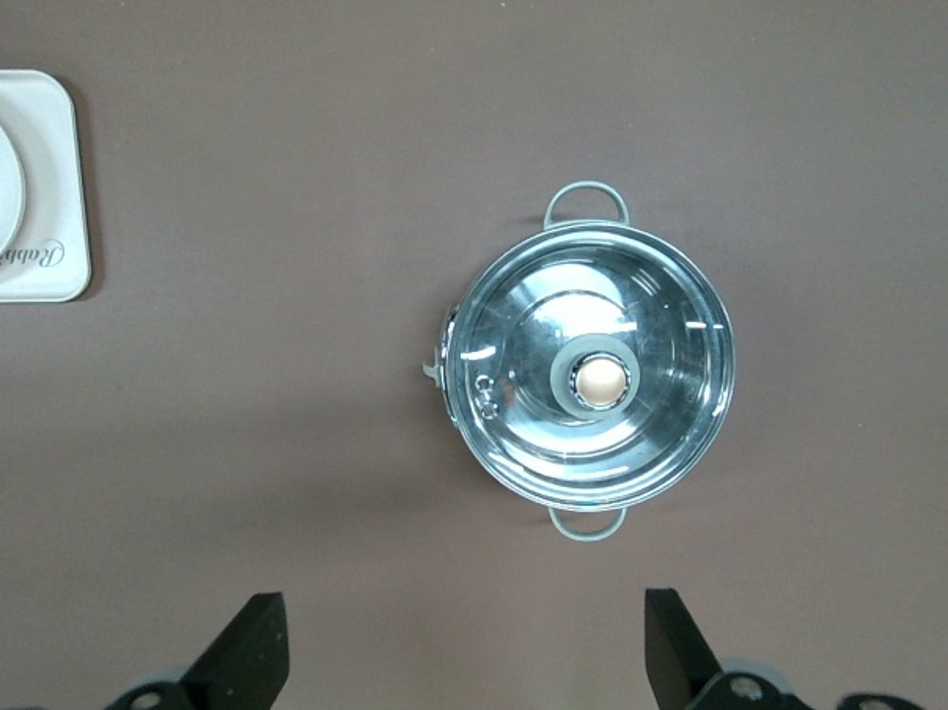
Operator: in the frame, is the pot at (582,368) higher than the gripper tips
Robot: Yes.
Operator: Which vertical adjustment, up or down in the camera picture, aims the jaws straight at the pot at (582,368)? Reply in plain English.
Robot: Up in the wrist-cam view.
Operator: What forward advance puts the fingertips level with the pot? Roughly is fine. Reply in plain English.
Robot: Still 308 millimetres.
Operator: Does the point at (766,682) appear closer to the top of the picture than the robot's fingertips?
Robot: No.
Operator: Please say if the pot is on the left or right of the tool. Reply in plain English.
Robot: The pot? right.
